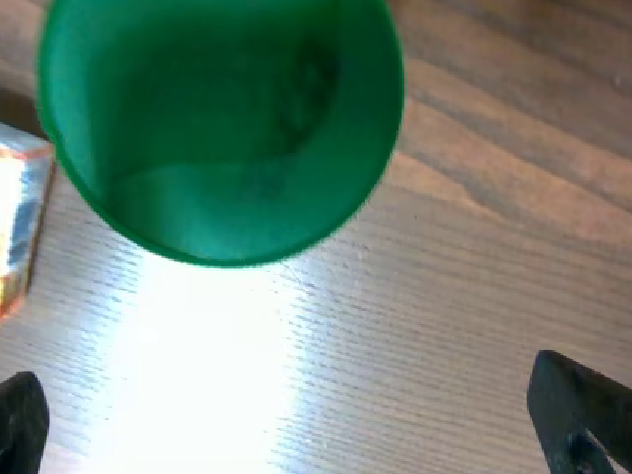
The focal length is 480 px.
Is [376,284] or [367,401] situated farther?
[367,401]

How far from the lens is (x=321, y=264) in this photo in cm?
18.8

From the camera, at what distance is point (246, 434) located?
22.1 cm

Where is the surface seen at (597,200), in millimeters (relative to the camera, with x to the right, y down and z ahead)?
(100, -13, 178)

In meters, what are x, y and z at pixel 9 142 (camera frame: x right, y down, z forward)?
(-0.103, -0.032, 0.151)

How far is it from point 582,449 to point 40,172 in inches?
6.75

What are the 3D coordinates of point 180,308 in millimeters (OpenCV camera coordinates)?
(-57, 30, 195)

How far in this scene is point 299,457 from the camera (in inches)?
8.87

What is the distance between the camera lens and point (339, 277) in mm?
190

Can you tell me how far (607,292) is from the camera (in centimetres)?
19.2

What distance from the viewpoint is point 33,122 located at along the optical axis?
0.17m

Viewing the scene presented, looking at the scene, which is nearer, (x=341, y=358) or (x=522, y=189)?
(x=522, y=189)

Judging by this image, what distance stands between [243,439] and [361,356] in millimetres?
71

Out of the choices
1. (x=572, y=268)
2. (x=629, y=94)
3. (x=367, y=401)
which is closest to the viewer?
(x=629, y=94)

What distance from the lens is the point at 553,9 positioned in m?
0.15

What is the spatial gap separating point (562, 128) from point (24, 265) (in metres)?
0.20

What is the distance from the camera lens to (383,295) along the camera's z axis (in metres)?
0.19

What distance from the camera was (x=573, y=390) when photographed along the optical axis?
0.08 m

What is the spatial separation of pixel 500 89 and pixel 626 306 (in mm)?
101

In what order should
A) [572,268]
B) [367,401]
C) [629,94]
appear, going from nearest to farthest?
[629,94] → [572,268] → [367,401]

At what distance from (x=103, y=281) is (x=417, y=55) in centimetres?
14.7

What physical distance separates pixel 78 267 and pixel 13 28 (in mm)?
91

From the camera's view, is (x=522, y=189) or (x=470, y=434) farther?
(x=470, y=434)
